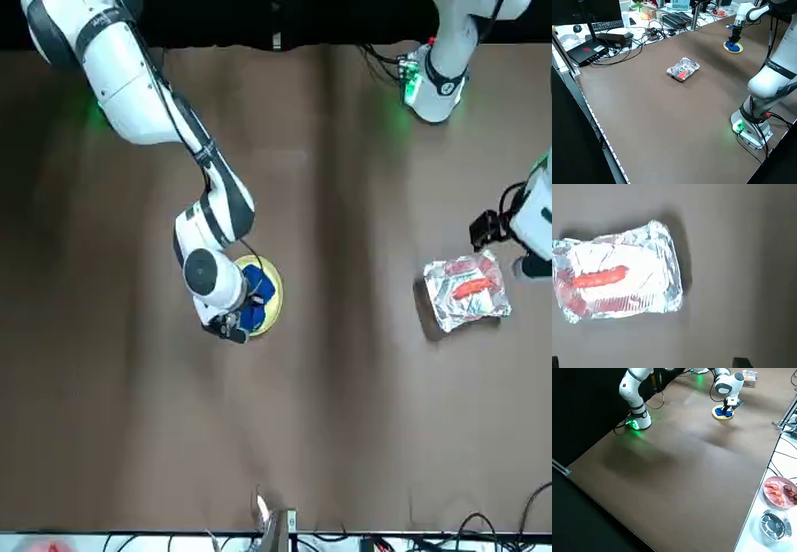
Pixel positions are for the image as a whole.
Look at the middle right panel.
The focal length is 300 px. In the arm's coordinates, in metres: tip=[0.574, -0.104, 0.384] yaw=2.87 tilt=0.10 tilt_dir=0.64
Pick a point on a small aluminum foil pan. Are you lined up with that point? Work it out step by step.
Small aluminum foil pan: pixel (663, 239)
Spot straight below the gripper: (674, 255)
Error right in the picture ≈ -0.017 m
Error up in the picture ≈ 0.025 m
Picture right, in the arm's axes = (cos(yaw), sin(yaw)) = (cos(2.87), sin(2.87)) = (-0.963, 0.268)
Picture up, in the arm's axes = (-sin(yaw), cos(yaw)) = (-0.268, -0.963)
Move = error right * picture right + error up * picture up = -0.017 * (-0.963, 0.268) + 0.025 * (-0.268, -0.963) = (0.010, -0.029) m
Target = tip + move = (0.574, -0.104) + (0.010, -0.029) = (0.584, -0.133) m
Distance to move = sqrt(0.010^2 + (-0.029)^2) = 0.031 m
Lined up (within 0.02 m)? 0.031 >= 0.02, so no
